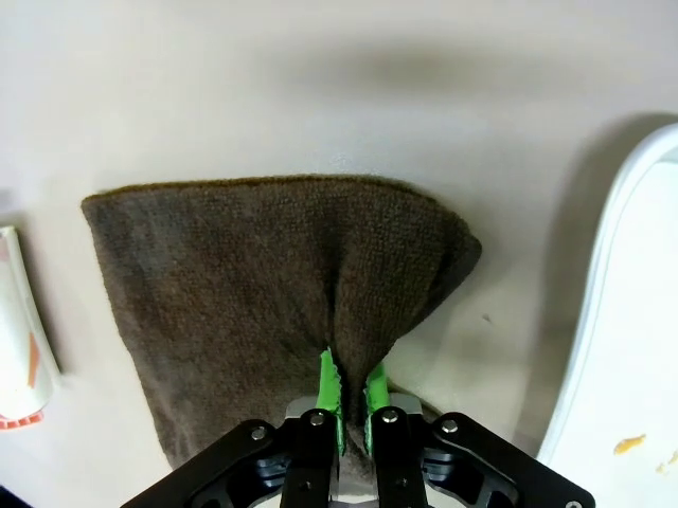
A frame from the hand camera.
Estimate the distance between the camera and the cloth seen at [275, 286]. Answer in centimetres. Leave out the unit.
14.1
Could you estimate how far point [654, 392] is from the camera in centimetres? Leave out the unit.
14.2
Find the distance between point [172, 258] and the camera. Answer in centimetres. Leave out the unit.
15.4
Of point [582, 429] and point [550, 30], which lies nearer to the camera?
point [550, 30]
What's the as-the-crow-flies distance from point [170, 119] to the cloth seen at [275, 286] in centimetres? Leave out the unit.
8.3
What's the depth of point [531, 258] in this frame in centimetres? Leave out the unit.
13.7
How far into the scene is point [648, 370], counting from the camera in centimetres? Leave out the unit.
13.9
